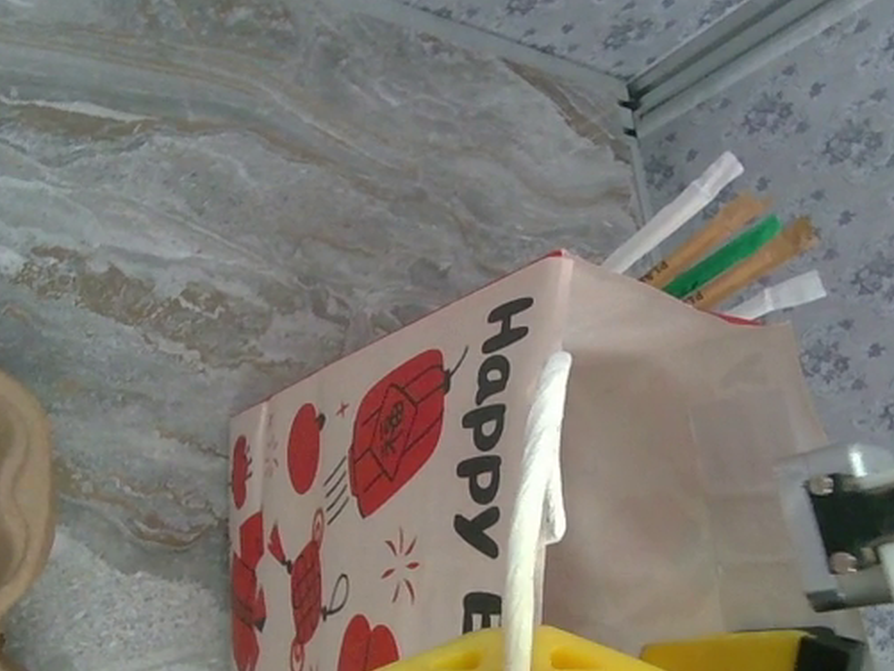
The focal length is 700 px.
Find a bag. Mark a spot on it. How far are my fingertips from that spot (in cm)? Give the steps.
Where the fingertips would meet: at (509, 667), depth ≈ 9.3 cm
Bag: at (377, 473), depth ≈ 22.0 cm
Ahead = object depth - fingertip depth = 22.0 - 9.3 = 12.7 cm
Right of the fingertips ≈ -4.0 cm
Down from the fingertips ≈ -1.3 cm
Total distance = sqrt(ahead^2 + right^2 + down^2) = sqrt(12.7^2 + (-4.0)^2 + (-1.3)^2) = 13.4 cm
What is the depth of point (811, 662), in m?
0.232
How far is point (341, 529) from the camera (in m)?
0.235
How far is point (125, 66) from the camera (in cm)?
37.6
